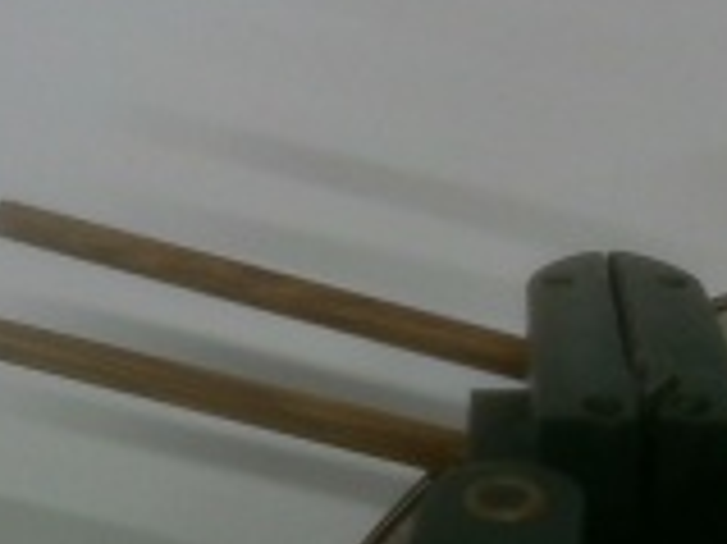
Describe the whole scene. Two thin wooden rods reach across the view from a dark, blocky mount at the lower right. Behind them is a plain, pale surface with several soft, blurry shadows. The picture is dim and a little out of focus.
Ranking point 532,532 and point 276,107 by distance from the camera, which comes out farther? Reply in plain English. That would be point 276,107.
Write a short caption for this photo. Two wooden rods in a dark mount
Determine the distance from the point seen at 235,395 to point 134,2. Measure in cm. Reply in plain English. Roughly 6.3 cm.
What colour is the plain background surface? Pale grey or off-white
